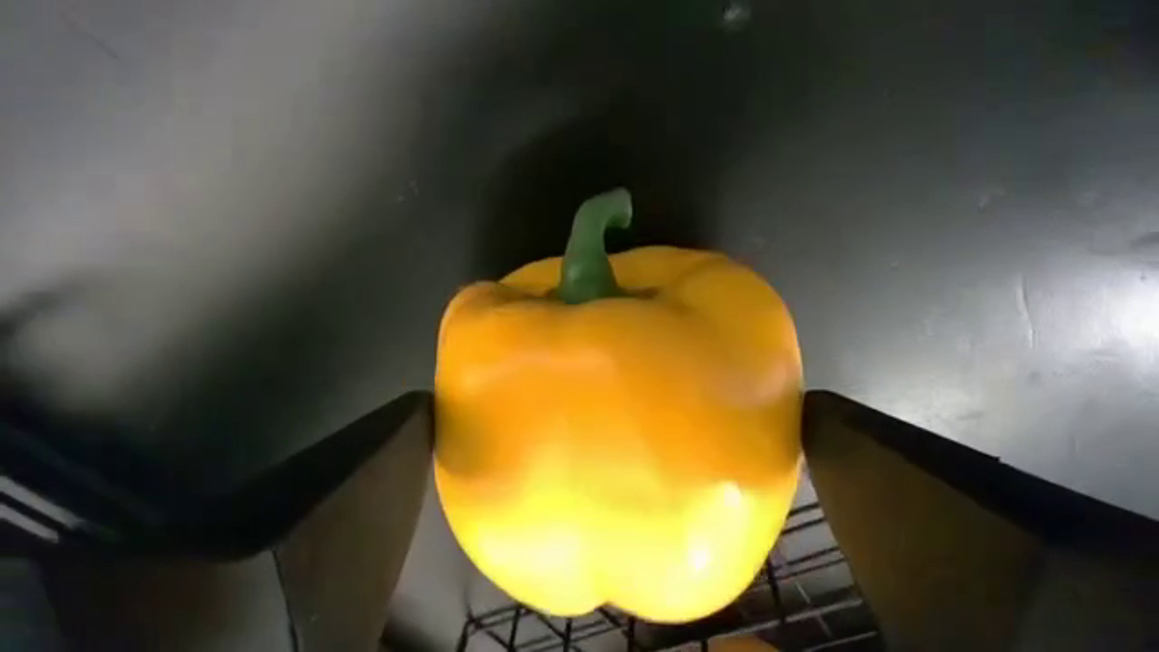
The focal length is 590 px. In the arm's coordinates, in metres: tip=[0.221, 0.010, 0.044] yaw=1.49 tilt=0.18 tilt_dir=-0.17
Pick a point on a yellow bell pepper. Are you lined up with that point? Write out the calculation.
Yellow bell pepper: at (616, 435)
Spot straight below the gripper: (635, 427)
Error right in the picture ≈ -0.004 m
Error up in the picture ≈ 0.008 m
Picture right, in the arm's axes = (cos(yaw), sin(yaw)) = (cos(1.49), sin(1.49)) = (0.081, 0.997)
Picture up, in the arm's axes = (-sin(yaw), cos(yaw)) = (-0.997, 0.081)
Move = error right × picture right + error up × picture up = -0.004 × (0.081, 0.997) + 0.008 × (-0.997, 0.081) = (-0.008, -0.003) m
Goal = tip + move = (0.221, 0.010) + (-0.008, -0.003) = (0.213, 0.007) m
Length of the move = √((-0.008)² + (-0.003)²) = 0.009 m
Lined up (within 0.02 m)? 0.009 < 0.02, so yes
